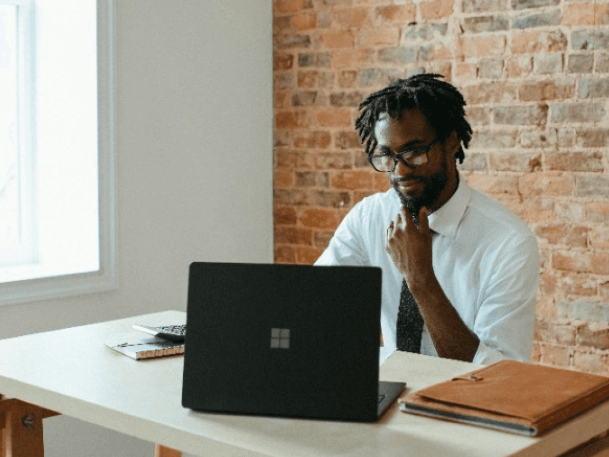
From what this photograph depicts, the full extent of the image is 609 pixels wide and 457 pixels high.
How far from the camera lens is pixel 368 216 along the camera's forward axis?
8.61 ft

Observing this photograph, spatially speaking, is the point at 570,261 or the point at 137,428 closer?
the point at 137,428

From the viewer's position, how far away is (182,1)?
373 centimetres

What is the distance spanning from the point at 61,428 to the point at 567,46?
2225 millimetres

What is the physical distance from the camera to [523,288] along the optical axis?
2234mm

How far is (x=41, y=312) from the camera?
3.39 metres

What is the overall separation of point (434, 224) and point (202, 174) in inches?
63.4

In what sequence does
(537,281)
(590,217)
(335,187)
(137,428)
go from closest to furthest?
(137,428) < (537,281) < (590,217) < (335,187)

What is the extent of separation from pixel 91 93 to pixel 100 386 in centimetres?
190

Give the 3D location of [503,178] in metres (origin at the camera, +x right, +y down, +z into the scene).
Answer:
(0.71, -0.18, 3.29)

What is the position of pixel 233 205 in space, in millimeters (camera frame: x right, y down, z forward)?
(-297, -96, 3961)

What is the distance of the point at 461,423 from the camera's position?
151 centimetres

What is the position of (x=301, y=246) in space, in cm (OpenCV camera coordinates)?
(-1, 8, 400)

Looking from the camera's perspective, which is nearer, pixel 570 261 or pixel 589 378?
pixel 589 378

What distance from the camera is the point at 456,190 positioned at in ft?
8.01

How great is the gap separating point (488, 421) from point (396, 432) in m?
0.15

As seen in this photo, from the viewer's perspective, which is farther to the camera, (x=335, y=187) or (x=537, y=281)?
(x=335, y=187)

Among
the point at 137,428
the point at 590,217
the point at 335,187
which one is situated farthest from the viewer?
the point at 335,187

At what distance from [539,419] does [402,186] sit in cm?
106

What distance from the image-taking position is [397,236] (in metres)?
2.35

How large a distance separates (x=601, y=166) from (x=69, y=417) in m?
2.10

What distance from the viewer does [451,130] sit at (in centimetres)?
248

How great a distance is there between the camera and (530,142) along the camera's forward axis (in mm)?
3199
